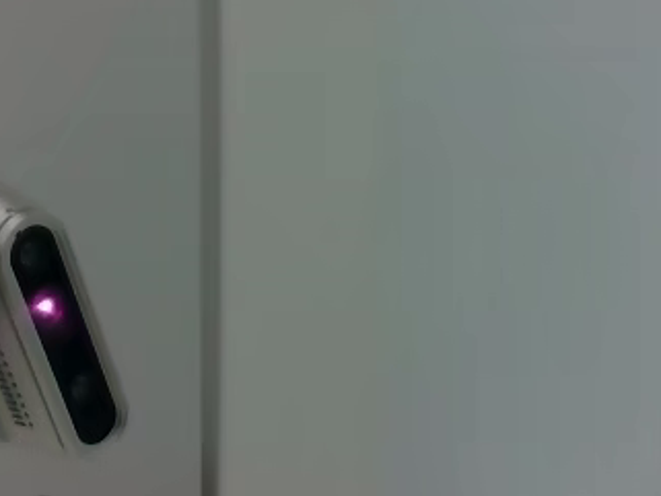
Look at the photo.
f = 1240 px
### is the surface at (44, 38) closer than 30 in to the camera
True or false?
false

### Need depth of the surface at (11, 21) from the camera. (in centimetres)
~124.3 cm

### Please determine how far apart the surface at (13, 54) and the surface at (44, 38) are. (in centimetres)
~3.4 cm

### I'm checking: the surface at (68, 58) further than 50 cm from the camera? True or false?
true

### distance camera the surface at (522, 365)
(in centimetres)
~64.5 cm

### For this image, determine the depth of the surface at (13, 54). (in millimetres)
~1246 mm

